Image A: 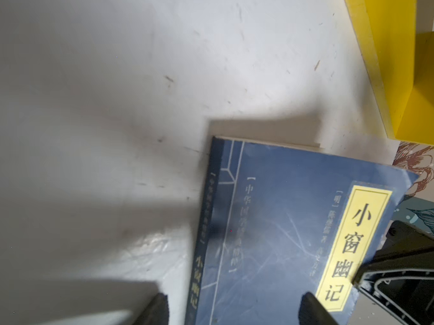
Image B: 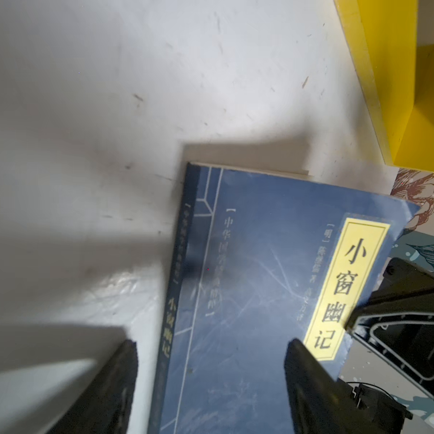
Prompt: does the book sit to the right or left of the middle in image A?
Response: right

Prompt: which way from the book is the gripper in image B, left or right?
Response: left

